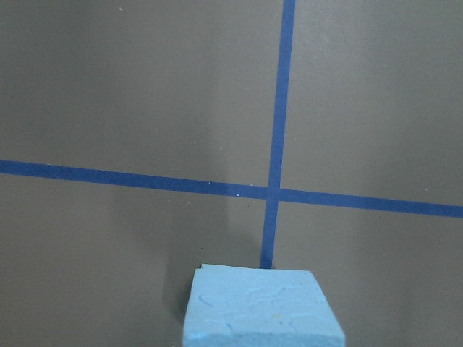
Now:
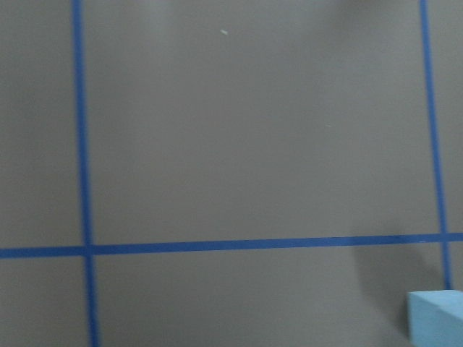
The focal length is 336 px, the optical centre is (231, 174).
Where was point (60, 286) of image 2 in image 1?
out of view
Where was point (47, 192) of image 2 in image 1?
out of view
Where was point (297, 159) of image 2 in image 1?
[54, 45]
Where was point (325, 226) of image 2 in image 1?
[84, 151]
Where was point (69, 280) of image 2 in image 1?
out of view
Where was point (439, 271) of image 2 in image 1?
[257, 241]
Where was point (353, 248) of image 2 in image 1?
[125, 189]
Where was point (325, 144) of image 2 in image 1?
[101, 29]
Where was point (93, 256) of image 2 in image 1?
out of view
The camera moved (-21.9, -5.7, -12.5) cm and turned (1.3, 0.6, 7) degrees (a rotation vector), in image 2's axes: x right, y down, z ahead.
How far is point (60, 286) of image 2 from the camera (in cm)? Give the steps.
In image 1: out of view, so can't triangulate
Depth by eye ≈ 33.9 cm
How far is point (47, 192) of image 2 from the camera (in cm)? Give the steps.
In image 1: out of view, so can't triangulate
Depth by eye ≈ 34.0 cm
